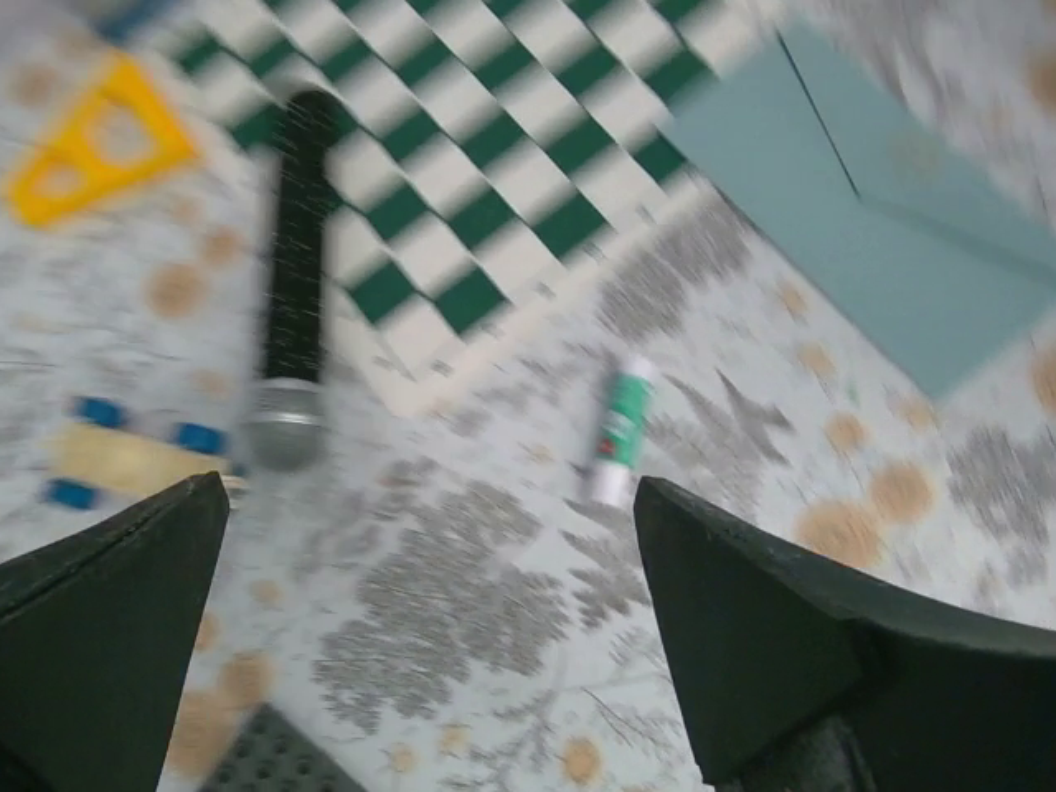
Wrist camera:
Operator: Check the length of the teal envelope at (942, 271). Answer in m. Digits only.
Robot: 0.213
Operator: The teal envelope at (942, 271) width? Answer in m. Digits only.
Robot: 0.109
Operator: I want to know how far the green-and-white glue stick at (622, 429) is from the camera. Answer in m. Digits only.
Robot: 0.373
